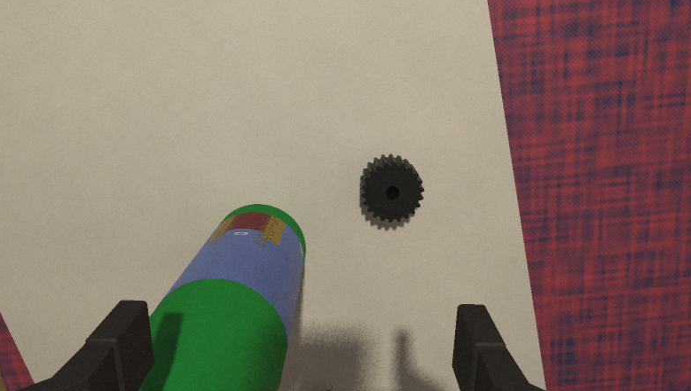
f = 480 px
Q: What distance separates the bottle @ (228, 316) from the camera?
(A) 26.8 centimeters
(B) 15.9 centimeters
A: (B)
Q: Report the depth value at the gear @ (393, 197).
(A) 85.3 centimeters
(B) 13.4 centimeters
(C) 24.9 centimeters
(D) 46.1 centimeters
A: (C)
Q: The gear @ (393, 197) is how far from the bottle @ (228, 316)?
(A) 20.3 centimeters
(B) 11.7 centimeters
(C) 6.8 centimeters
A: (B)
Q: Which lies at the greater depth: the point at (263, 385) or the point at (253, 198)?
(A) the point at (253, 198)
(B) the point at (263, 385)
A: (A)
